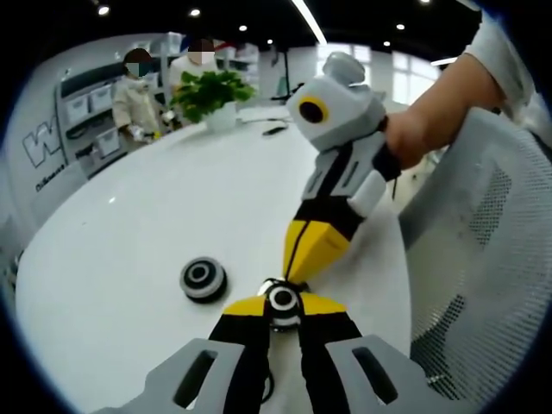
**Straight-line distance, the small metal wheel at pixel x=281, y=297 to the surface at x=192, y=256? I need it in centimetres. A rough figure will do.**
11 cm

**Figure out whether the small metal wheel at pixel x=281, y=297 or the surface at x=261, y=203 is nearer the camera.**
Looks like the small metal wheel at pixel x=281, y=297.

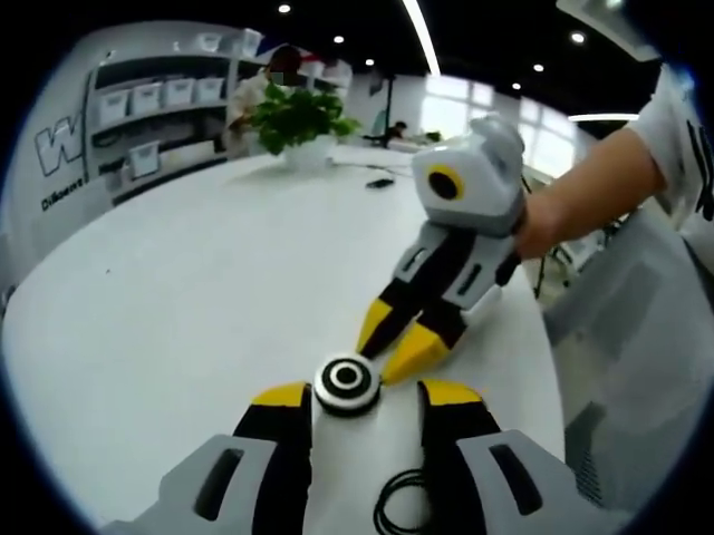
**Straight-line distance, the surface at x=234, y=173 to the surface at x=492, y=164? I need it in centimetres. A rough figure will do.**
88 cm

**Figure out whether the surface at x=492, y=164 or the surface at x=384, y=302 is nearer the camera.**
Looks like the surface at x=492, y=164.

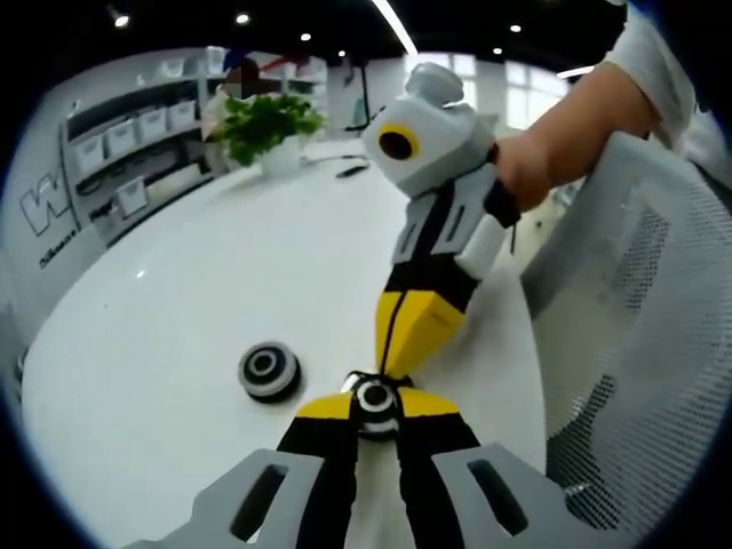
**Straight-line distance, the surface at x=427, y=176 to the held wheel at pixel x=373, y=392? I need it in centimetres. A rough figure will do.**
14 cm

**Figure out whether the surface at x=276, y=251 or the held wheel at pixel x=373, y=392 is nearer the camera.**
Looks like the held wheel at pixel x=373, y=392.

